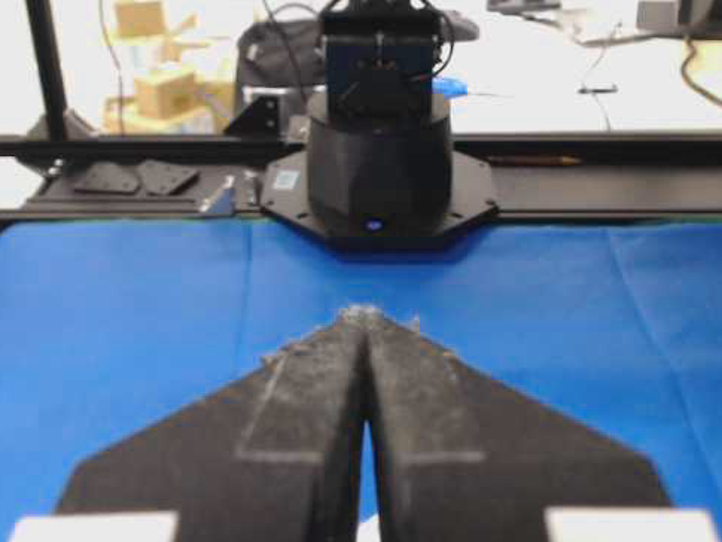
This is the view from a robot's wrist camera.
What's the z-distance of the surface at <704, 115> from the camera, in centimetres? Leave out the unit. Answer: 111.4
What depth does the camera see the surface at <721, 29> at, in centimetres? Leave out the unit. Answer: 139.2
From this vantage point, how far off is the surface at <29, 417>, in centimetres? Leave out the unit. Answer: 58.1
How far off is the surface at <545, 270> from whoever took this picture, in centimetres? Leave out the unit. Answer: 73.1
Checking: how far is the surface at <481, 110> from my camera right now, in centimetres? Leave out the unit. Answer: 113.5
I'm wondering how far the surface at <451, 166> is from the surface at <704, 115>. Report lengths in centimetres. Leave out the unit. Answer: 45.9
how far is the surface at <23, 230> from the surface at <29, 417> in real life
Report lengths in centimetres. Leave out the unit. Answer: 25.8
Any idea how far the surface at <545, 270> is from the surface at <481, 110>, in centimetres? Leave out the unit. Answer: 44.5
